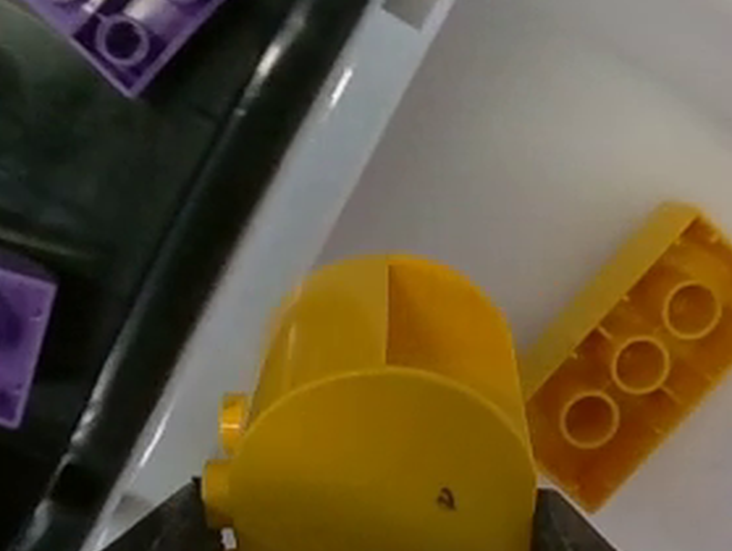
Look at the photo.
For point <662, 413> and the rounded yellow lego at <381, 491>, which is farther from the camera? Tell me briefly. Point <662, 413> is deeper.
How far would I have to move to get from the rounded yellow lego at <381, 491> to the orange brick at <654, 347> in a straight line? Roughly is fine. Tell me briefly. Best guess: 117 mm.
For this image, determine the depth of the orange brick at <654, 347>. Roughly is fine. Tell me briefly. The camera is 226 mm from the orange brick at <654, 347>.
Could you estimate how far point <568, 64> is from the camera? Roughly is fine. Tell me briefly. Close to 233 mm.
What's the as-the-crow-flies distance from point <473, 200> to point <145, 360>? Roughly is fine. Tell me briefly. My estimate is 101 mm.
